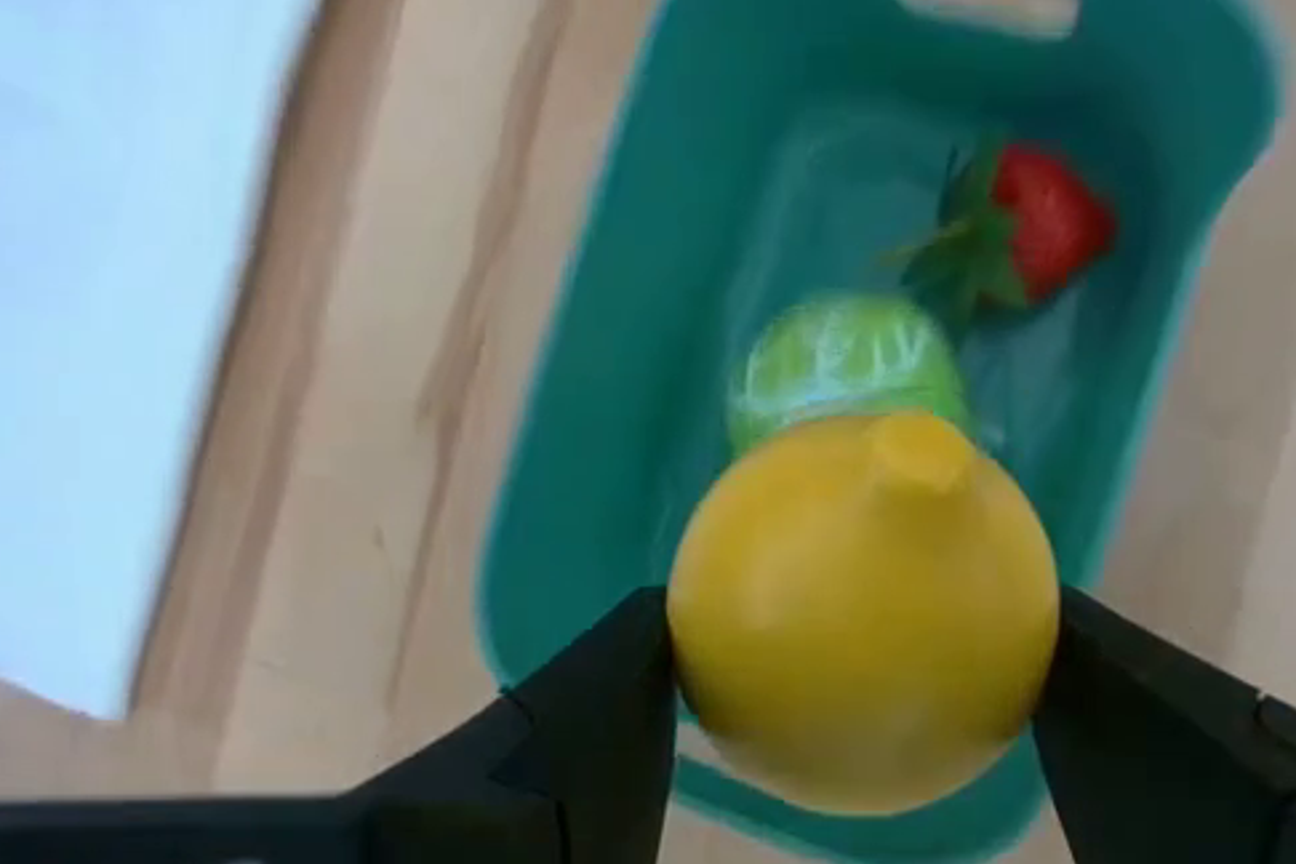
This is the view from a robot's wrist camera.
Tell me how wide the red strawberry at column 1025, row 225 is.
3.5 centimeters
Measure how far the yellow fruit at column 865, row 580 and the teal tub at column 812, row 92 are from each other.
14.2 centimeters
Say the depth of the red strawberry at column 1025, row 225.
16.6 centimeters
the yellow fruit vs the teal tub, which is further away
The teal tub
